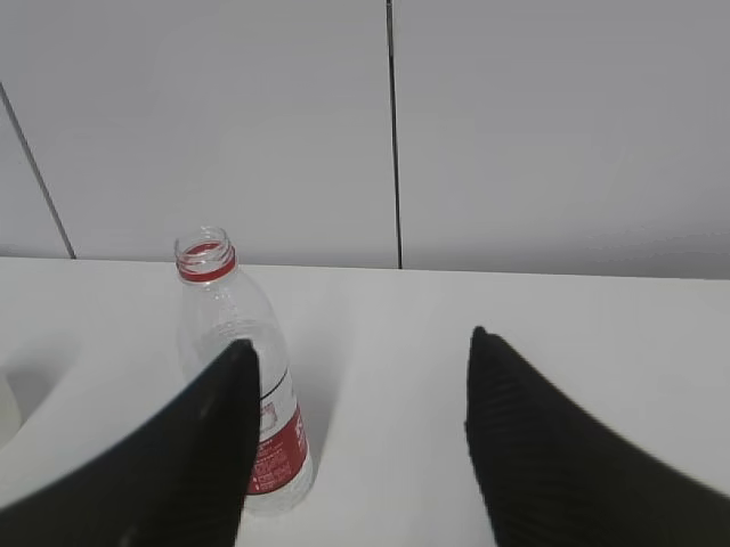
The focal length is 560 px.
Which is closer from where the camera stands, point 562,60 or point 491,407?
point 491,407

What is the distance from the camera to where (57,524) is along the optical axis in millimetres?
63

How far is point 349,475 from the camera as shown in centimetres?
42.9

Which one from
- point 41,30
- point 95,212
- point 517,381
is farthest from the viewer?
point 95,212

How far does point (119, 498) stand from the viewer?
0.225 feet

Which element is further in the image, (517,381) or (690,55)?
(690,55)

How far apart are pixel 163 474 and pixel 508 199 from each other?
54.4 centimetres

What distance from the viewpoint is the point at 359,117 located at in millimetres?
549

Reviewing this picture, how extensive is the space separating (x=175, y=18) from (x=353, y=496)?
0.44m

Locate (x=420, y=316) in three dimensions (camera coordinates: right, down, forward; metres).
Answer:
(0.053, 0.065, 0.567)

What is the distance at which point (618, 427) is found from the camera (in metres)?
0.45

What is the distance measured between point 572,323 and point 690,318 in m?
0.11

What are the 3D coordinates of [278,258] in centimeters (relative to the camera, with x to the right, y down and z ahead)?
(-10.6, 0.6, 66.9)

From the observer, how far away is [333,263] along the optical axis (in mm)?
662

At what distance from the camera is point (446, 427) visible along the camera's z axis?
18.02 inches

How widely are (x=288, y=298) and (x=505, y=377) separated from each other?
519 mm

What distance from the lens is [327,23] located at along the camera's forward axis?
1.636 ft

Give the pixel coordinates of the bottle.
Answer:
[280,451]
